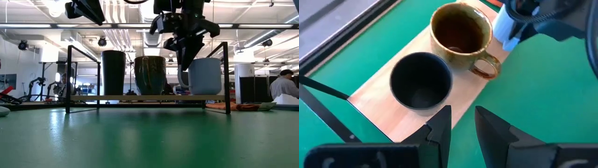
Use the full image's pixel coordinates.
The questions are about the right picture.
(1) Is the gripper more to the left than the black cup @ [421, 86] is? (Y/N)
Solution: N.
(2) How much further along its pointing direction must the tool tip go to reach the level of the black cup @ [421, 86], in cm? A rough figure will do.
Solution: 19
